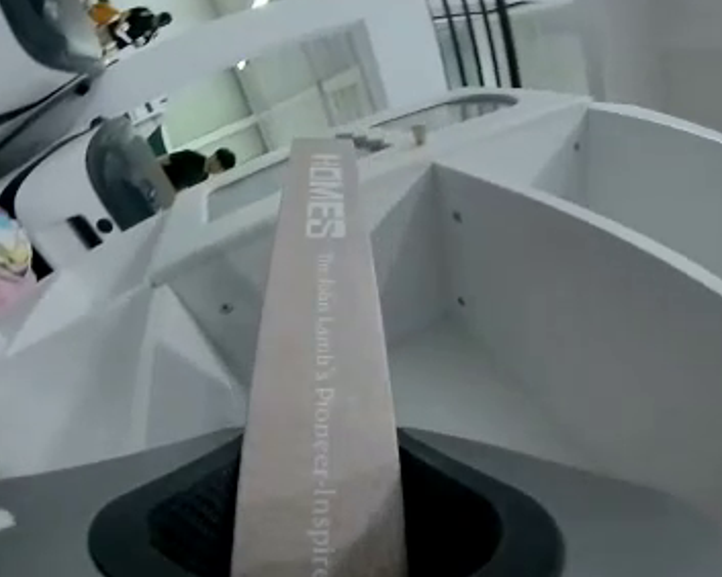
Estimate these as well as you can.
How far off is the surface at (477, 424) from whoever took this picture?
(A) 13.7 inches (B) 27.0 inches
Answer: (A)
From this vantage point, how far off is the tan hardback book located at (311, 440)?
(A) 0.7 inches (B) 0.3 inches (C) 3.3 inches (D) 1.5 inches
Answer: (C)
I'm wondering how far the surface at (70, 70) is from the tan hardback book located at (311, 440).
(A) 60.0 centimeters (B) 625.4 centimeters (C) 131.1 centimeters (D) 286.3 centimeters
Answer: (C)
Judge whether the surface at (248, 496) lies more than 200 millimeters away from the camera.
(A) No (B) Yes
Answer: (A)
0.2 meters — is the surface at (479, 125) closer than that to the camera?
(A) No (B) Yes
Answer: (A)
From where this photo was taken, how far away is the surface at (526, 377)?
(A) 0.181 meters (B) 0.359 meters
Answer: (B)
